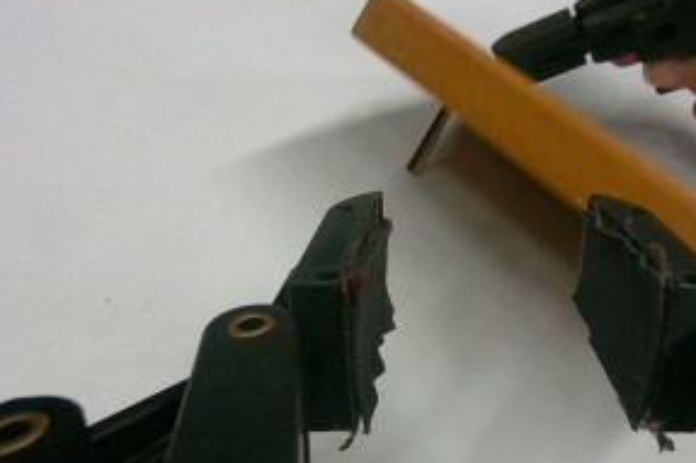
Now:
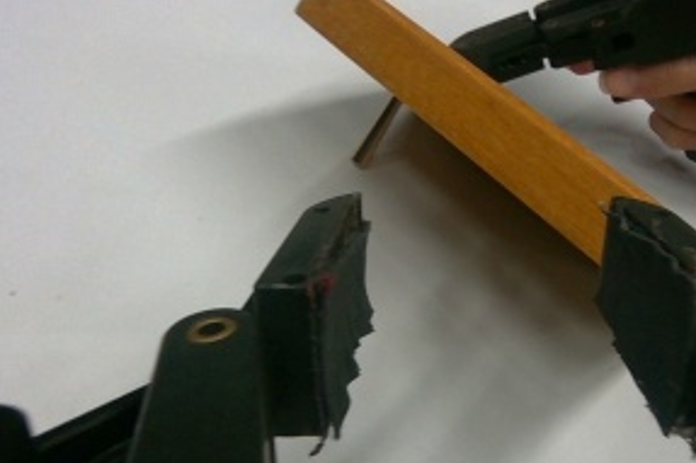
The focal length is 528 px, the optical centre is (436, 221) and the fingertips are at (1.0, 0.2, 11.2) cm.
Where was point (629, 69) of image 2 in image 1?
[673, 59]
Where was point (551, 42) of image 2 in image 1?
[593, 37]
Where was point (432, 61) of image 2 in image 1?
[475, 68]
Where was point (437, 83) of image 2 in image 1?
[479, 88]
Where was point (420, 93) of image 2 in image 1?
[464, 100]
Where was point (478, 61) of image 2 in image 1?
[520, 61]
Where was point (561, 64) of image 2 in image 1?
[603, 58]
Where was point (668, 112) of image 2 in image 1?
out of view
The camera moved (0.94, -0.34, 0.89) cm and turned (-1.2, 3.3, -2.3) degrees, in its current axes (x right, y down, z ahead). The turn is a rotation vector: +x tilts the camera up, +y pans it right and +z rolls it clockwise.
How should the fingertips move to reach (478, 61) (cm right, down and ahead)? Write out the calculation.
Same point in image 1: (520, 61)
Lens distortion: small
Corrected for the turn = (520, 61) rotated by (1.2, -3.3, 2.3) degrees = (496, 53)
Disparity in x = 496 - 478 = 18 px
Pixels from centre = 496 - 436 = 60 px
Depth = (focal length * move right - pixels from centre * move ahead) / disparity = (528 * 0.94 - 60 * 0.89) / 18 = (496.32 - 53.4) / 18 = 442.92 / 18 = 24.6 cm
Right of the camera = (x - centre x) * depth / focal length = (478 - 436) * 24.6 / 528 = 2.0 cm
Down from the camera = (y - centre y) * depth / focal length = (61 - 221) * 24.6 / 528 = -7.5 cm
From the fingertips = (right, down, depth) - fingertips = (2.0, -7.5, 24.6) - (1.0, 0.2, 11.2) = (1.0, -7.7, 13.4) cm
Between the fingers? no
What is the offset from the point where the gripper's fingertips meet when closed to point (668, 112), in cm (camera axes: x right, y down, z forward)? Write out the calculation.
Same point in image 1: out of view, so can't triangulate
Depth by eye: about 25.8 cm
Right of the camera = (x - centre x) * depth / focal length = (668 - 436) * 25.8 / 528 = 11.3 cm
Down from the camera = (y - centre y) * depth / focal length = (112 - 221) * 25.8 / 528 = -5.3 cm
From the fingertips = (right, down, depth) - fingertips = (11.3, -5.3, 25.8) - (1.0, 0.2, 11.2) = (10.3, -5.5, 14.6) cm
Between the fingers? no
